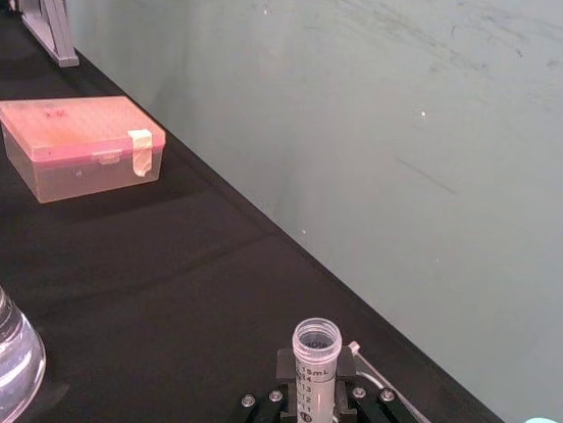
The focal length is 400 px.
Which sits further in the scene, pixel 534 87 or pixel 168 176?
pixel 534 87

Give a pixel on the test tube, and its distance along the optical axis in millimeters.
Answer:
(316, 375), 142 millimeters

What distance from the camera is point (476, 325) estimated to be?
2.169 feet

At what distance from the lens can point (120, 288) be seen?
0.980ft

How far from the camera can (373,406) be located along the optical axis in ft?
0.419

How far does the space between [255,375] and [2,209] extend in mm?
243

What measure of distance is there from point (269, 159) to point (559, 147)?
0.558m

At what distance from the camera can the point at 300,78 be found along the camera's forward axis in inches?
30.92

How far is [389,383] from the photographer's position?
0.285 metres

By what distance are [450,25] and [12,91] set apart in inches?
22.74

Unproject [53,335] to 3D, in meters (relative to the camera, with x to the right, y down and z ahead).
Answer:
(-0.144, 0.079, 0.256)

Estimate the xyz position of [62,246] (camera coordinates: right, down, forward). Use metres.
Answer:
(-0.170, 0.027, 0.316)

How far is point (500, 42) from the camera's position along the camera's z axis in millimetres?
532

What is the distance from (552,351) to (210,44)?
0.899 meters

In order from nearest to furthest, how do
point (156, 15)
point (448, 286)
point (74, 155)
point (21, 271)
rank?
point (21, 271)
point (74, 155)
point (448, 286)
point (156, 15)

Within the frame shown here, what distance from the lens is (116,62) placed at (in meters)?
1.266

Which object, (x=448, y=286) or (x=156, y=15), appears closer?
(x=448, y=286)

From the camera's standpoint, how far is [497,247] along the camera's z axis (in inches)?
23.79
